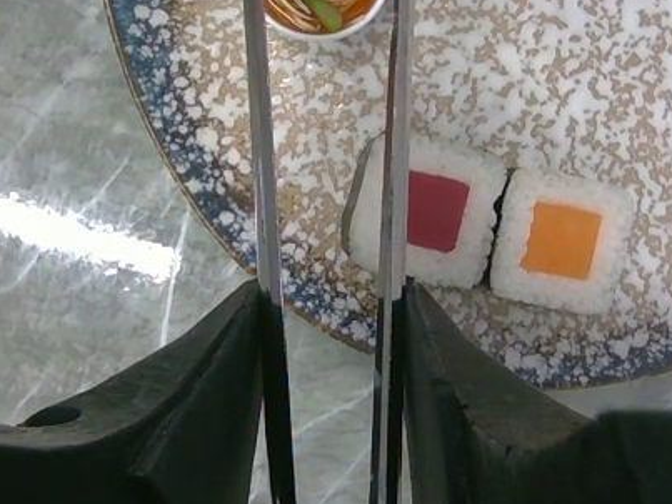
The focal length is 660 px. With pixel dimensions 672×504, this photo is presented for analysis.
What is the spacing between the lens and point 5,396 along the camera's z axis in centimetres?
22.7

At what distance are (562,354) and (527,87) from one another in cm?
8.7

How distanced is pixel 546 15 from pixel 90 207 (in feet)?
0.525

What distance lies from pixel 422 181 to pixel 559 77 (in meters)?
0.064

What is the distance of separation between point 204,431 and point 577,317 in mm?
159

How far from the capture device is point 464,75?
205mm

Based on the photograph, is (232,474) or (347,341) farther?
(347,341)

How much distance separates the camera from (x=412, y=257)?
188 mm

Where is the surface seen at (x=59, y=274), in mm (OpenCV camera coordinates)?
(-92, 7, 220)

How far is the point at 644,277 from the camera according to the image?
0.218 m

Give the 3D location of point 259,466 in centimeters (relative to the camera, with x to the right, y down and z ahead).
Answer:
(-2.7, 7.5, 23.4)

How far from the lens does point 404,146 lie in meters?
0.180

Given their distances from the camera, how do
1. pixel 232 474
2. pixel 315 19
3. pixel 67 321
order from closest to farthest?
pixel 232 474, pixel 315 19, pixel 67 321

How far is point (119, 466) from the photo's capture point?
0.205 ft

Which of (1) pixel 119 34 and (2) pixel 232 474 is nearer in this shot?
(2) pixel 232 474

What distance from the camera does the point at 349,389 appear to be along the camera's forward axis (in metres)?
0.232

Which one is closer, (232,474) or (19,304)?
(232,474)

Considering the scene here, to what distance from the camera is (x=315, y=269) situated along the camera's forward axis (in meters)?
0.207

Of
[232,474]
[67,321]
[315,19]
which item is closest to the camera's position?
[232,474]

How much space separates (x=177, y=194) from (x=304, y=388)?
0.259ft

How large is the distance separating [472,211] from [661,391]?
11.2cm

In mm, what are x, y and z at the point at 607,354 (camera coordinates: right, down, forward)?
(89, 33, 213)

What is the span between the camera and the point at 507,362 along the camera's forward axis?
0.696ft
